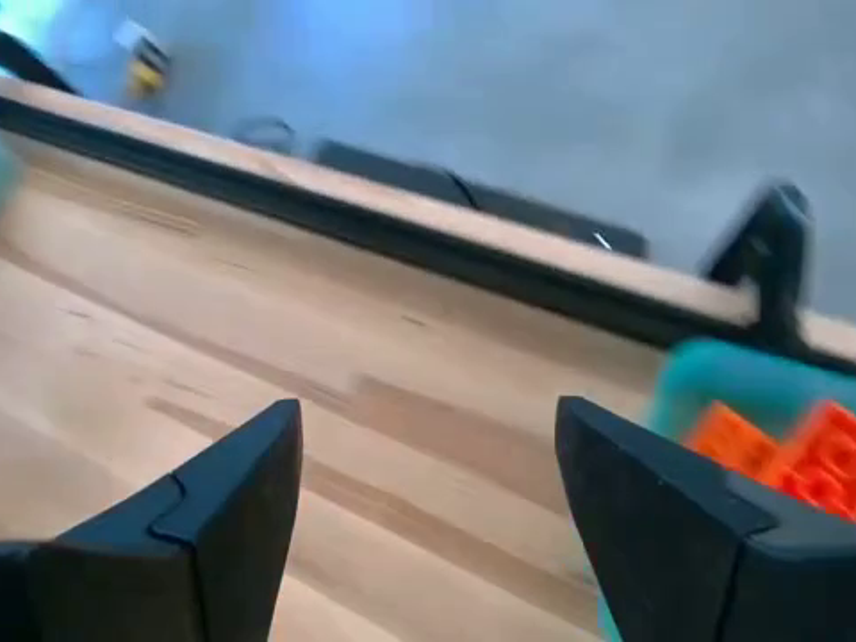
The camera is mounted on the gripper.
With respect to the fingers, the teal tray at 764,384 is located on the right.
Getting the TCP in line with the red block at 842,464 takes 180 mm right and 82 mm down.
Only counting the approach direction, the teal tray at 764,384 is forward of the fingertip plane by 128 mm.
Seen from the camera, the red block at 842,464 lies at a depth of 236 mm.
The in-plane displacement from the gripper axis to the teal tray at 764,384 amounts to 155 mm right and 57 mm down.
